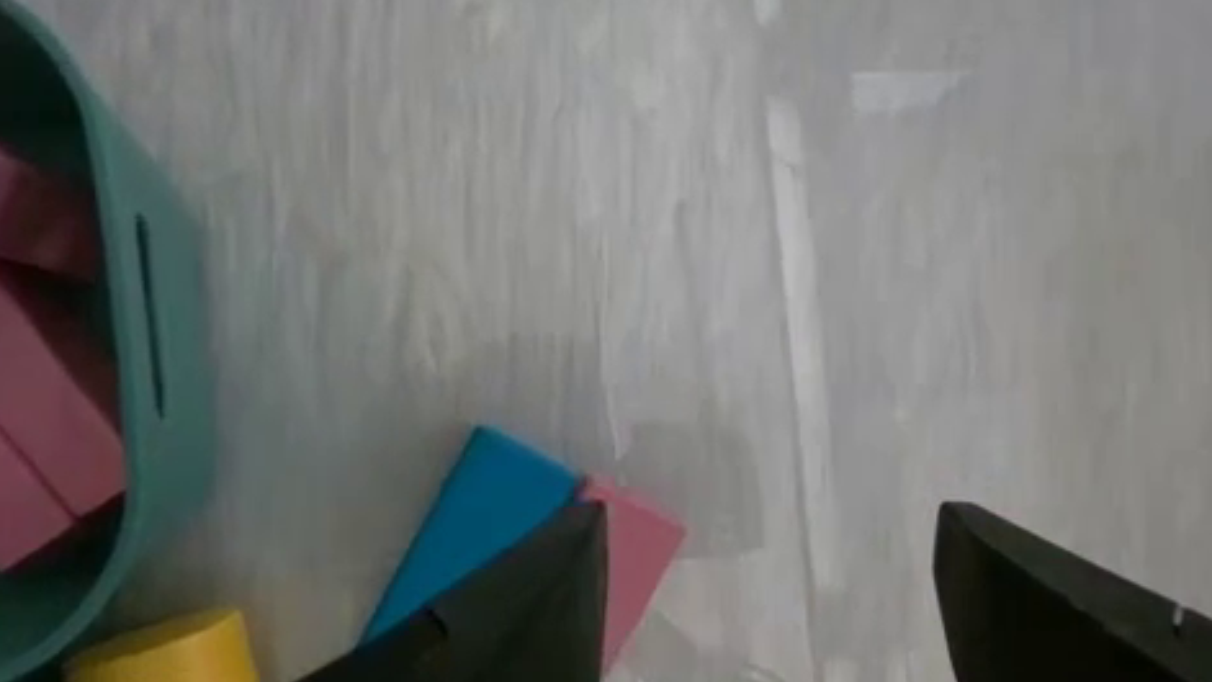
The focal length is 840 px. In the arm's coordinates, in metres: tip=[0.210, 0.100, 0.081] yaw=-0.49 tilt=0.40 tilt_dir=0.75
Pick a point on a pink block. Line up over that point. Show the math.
Pink block: pixel (629, 549)
Spot straight below the gripper: (691, 476)
Gap right in the image ≈ -0.016 m
Gap up in the image ≈ -0.015 m
Image right, in the arm's axes = (cos(yaw), sin(yaw)) = (cos(-0.49), sin(-0.49)) = (0.882, -0.471)
Image up, in the arm's axes = (-sin(yaw), cos(yaw)) = (0.471, 0.882)
Move = gap right × image right + gap up × image up = -0.016 × (0.882, -0.471) + (-0.015) × (0.471, 0.882) = (-0.021, -0.006) m
Target = tip + move = (0.210, 0.100) + (-0.021, -0.006) = (0.189, 0.094) m
Length of the move = √((-0.021)² + (-0.006)²) = 0.022 m
Lined up before the move (within 0.02 m)? 0.022 ≥ 0.02, so no
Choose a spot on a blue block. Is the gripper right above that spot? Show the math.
Blue block: pixel (467, 528)
Spot straight below the gripper: (691, 476)
Gap right in the image ≈ -0.049 m
Gap up in the image ≈ -0.009 m
Image right, in the arm's axes = (cos(yaw), sin(yaw)) = (cos(-0.49), sin(-0.49)) = (0.882, -0.471)
Image up, in the arm's axes = (-sin(yaw), cos(yaw)) = (0.471, 0.882)
Move = gap right × image right + gap up × image up = -0.049 × (0.882, -0.471) + (-0.009) × (0.471, 0.882) = (-0.047, 0.015) m
Target = tip + move = (0.210, 0.100) + (-0.047, 0.015) = (0.163, 0.115) m
Length of the move = √((-0.047)² + 0.015²) = 0.049 m
Lined up (within 0.02 m)? 0.049 ≥ 0.02, so no
